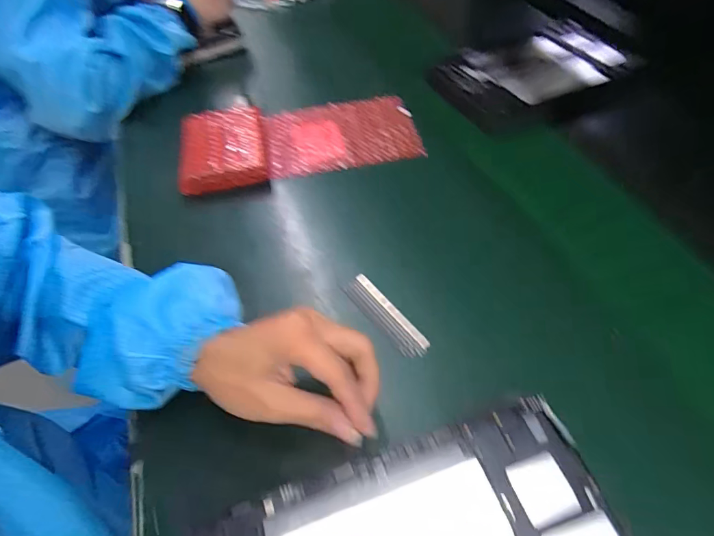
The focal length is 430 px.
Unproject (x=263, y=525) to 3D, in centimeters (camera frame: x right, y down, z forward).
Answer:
(-5.6, 15.4, 24.6)

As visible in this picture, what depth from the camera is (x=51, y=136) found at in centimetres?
58.4

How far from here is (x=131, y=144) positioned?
0.597 m

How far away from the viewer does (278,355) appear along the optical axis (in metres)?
0.250

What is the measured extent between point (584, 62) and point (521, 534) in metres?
0.554

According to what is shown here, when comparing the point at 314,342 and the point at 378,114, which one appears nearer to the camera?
the point at 314,342

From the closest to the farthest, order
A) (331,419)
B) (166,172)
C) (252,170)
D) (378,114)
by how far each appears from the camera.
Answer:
1. (331,419)
2. (252,170)
3. (378,114)
4. (166,172)

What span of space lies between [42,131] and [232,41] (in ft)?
0.953

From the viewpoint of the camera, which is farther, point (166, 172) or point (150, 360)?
point (166, 172)

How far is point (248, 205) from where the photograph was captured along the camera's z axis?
65.6 cm

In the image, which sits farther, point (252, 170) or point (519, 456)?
point (252, 170)

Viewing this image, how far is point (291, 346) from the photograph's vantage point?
25.0 centimetres

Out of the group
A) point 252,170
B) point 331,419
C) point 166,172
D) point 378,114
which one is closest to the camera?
point 331,419

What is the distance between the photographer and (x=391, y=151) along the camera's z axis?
1.610ft

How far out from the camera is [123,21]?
0.524 metres

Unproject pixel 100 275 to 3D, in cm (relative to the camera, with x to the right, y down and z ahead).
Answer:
(-18.5, 0.6, 30.3)

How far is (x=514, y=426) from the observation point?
274 mm

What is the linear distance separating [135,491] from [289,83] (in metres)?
0.716

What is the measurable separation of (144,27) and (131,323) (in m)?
0.448

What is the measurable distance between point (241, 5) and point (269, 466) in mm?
730

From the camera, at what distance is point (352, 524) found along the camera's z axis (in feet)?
0.819

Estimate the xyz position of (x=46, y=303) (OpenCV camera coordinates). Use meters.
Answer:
(-0.226, 0.026, 0.302)

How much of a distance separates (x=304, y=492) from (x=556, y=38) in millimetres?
640
